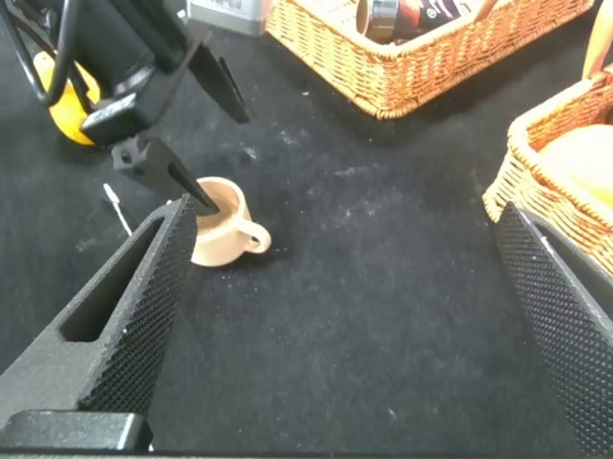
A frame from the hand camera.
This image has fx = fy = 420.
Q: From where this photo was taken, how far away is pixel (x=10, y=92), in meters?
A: 0.452m
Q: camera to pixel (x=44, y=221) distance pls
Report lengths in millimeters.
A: 341mm
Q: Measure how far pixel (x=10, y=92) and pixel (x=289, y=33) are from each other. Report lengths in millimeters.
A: 307mm
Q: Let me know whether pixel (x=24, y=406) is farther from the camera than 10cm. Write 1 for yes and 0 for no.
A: 0
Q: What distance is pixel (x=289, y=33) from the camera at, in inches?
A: 16.9in
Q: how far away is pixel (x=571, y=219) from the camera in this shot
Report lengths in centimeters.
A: 23.8cm
